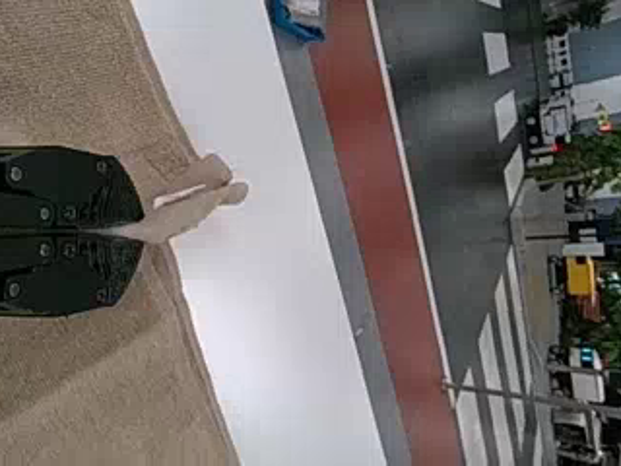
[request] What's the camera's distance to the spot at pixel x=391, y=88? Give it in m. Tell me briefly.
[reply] I'd estimate 2.90m.
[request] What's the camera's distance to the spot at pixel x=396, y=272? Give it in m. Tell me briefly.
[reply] I'd estimate 2.82m.
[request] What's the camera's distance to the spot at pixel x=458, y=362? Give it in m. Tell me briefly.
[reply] I'd estimate 3.74m.
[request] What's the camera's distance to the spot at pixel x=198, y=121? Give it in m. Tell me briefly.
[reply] I'd estimate 0.31m.
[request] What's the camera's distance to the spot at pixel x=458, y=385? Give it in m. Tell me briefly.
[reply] I'd estimate 3.62m.
